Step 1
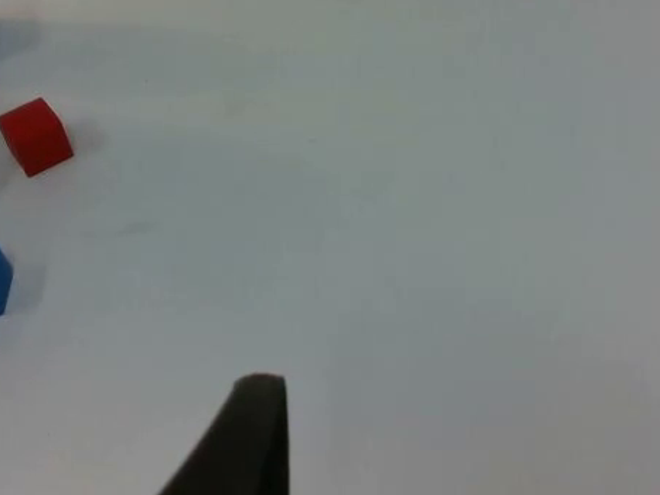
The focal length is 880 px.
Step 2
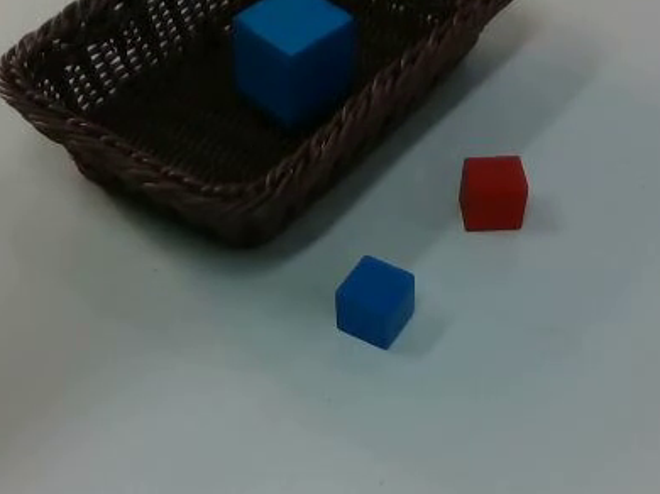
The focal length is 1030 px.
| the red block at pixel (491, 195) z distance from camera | 0.536 m |
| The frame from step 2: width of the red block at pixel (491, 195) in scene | 0.035 m |
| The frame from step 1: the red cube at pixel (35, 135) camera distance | 0.508 m |
